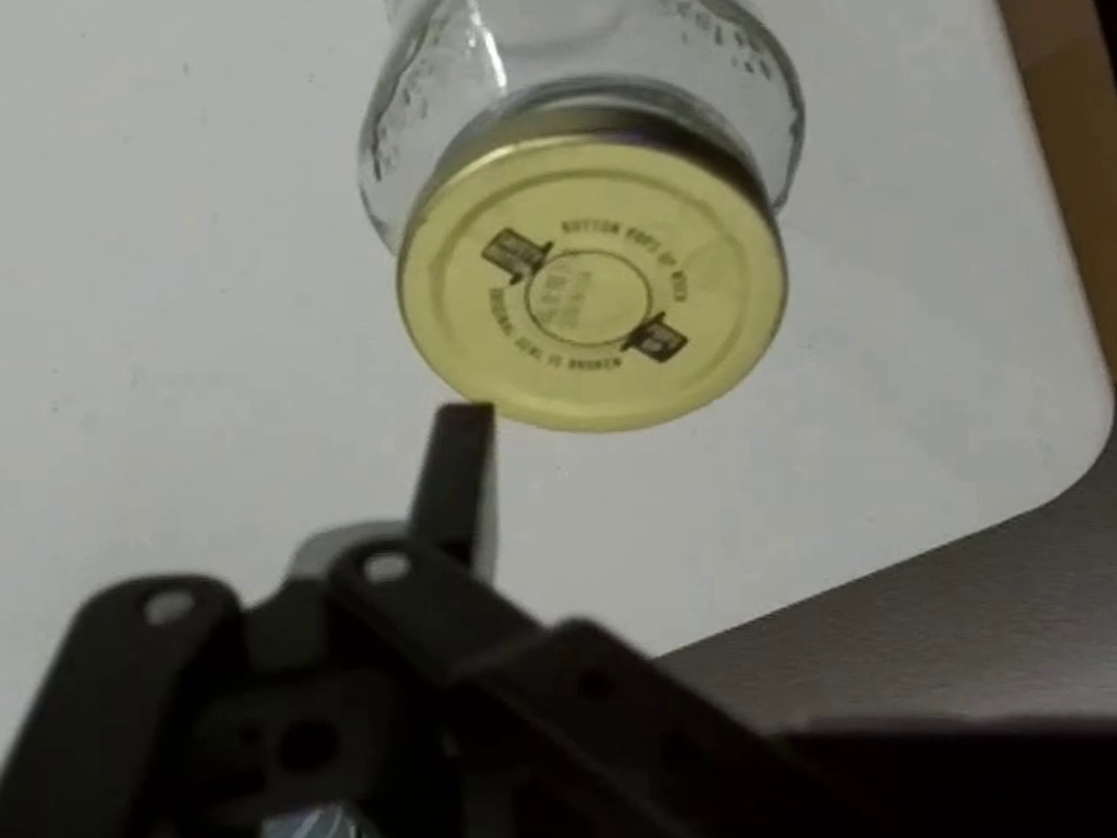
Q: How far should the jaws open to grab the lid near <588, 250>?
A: 6.3 cm
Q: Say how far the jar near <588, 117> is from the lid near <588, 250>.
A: Roughly 2.2 cm in a straight line.
